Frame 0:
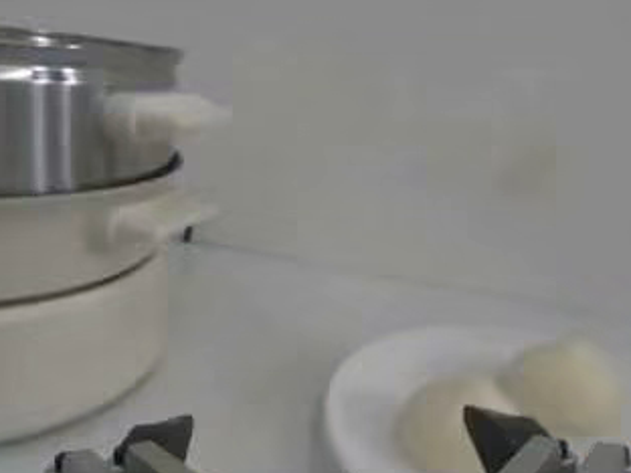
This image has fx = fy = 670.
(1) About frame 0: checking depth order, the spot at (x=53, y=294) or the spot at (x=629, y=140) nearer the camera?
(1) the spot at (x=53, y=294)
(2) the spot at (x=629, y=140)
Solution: 1
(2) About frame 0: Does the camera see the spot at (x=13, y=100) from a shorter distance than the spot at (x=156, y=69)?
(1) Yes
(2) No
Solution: 1
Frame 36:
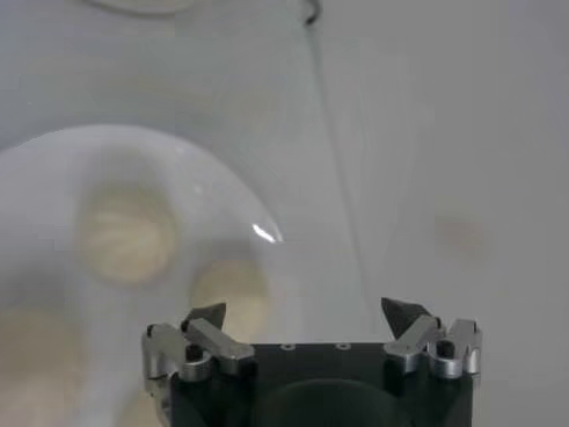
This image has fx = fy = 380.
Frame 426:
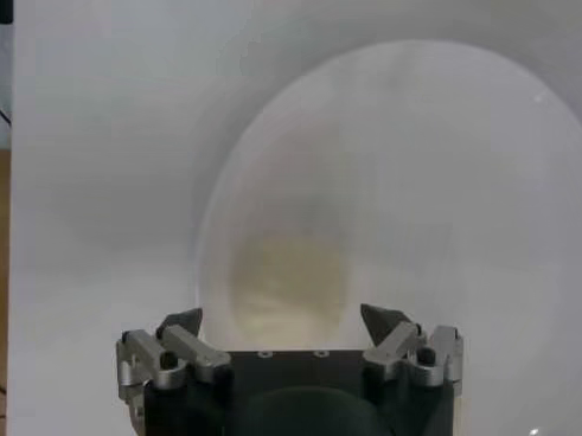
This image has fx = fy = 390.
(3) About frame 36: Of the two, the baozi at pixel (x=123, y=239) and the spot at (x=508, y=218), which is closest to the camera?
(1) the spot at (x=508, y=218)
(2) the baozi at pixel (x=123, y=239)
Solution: 2
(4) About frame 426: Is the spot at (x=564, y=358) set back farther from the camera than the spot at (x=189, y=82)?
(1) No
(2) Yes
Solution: 2
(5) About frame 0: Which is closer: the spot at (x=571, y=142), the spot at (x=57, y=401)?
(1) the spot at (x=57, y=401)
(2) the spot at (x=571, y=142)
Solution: 1
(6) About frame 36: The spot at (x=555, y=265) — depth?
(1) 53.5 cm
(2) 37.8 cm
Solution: 2
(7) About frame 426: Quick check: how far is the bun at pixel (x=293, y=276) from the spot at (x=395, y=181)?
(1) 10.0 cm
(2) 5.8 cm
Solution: 1
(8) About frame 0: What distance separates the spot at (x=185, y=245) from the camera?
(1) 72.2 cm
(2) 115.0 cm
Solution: 1
